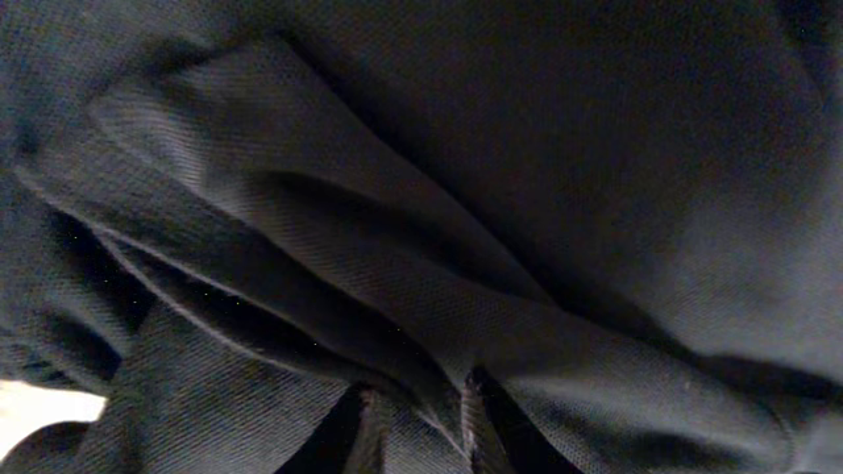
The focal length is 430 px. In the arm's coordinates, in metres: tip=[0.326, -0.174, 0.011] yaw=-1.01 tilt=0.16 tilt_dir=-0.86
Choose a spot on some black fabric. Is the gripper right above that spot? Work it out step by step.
Black fabric: at (356, 199)
Going straight down, the gripper lands at: (420, 389)
Gap right in the picture ≈ -0.011 m
Gap up in the picture ≈ 0.044 m
Picture right, in the arm's axes = (cos(yaw), sin(yaw)) = (cos(-1.01), sin(-1.01)) = (0.532, -0.847)
Picture up, in the arm's axes = (-sin(yaw), cos(yaw)) = (0.847, 0.532)
Move = gap right × picture right + gap up × picture up = -0.011 × (0.532, -0.847) + 0.044 × (0.847, 0.532) = (0.031, 0.033) m
New position = tip + move = (0.326, -0.174) + (0.031, 0.033) = (0.357, -0.141) m
Length of the move = √(0.031² + 0.033²) = 0.045 m
Lined up (within 0.02 m)? 0.045 ≥ 0.02, so no
